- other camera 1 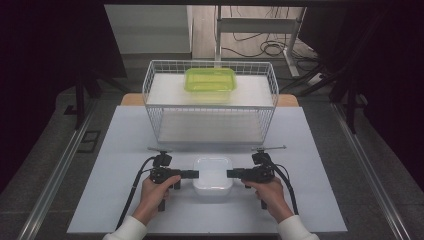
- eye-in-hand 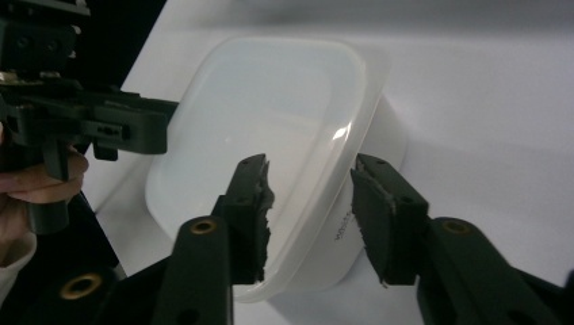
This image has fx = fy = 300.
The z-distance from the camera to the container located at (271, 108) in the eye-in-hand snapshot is 5.1 inches.
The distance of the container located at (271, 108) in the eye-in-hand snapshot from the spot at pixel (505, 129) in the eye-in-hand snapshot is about 4.1 inches.
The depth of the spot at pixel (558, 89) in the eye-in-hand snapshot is 4.8 inches.
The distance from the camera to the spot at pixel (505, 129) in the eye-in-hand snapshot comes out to 5.1 inches.
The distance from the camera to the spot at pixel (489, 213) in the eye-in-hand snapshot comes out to 4.9 inches.
